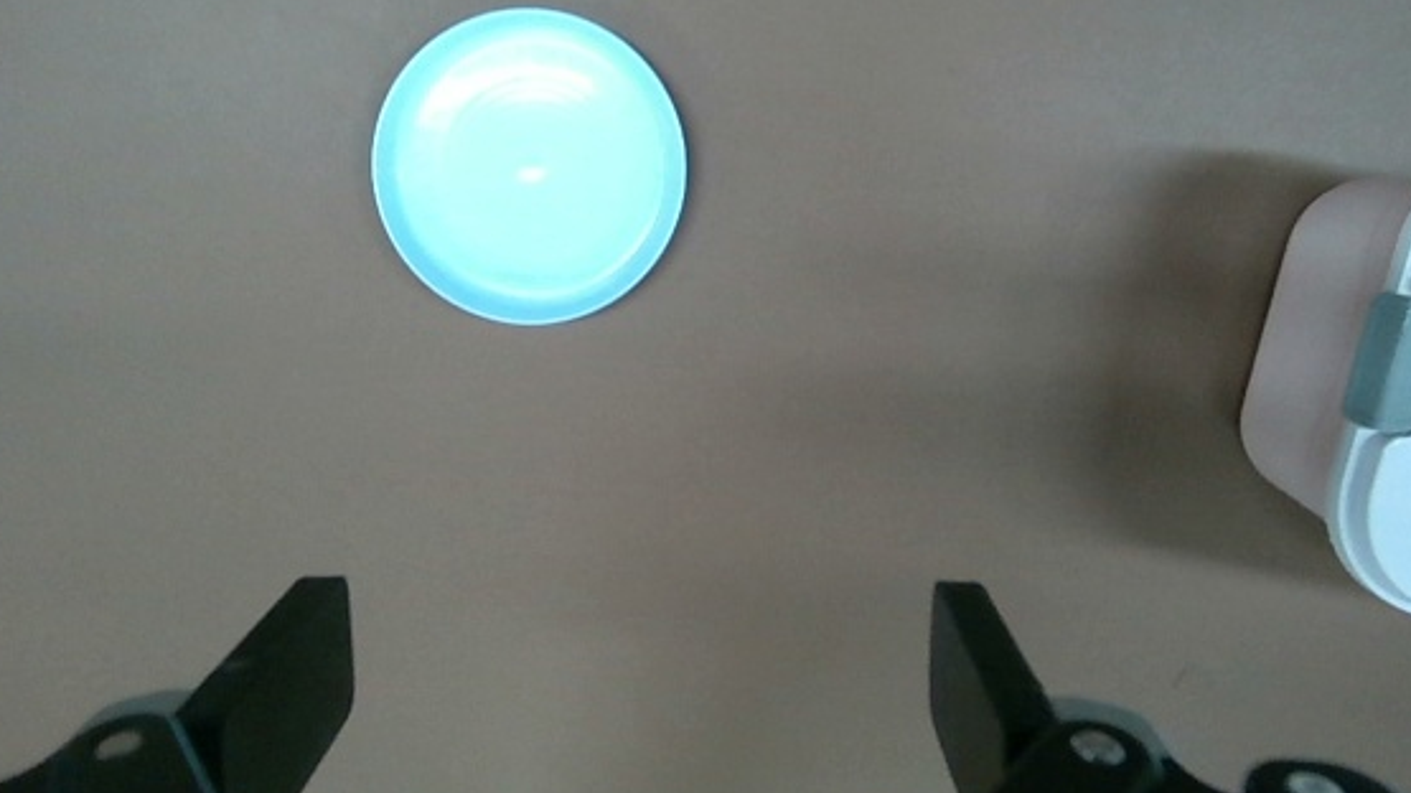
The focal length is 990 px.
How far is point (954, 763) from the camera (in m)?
0.13
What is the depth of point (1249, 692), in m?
0.64
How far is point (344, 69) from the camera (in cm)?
59.2
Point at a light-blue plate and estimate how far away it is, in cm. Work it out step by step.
Position in the image: (527, 141)
Edge pixels: (417, 55), (640, 278)
Size in the image = sqrt((640 - 417)**2 + (278 - 55)**2) = 315 px
Actual size ~ 18.6 cm
Distance from the camera = focal length * actual size / size in the image = 990 * 18.6 / 315 = 58.5 cm
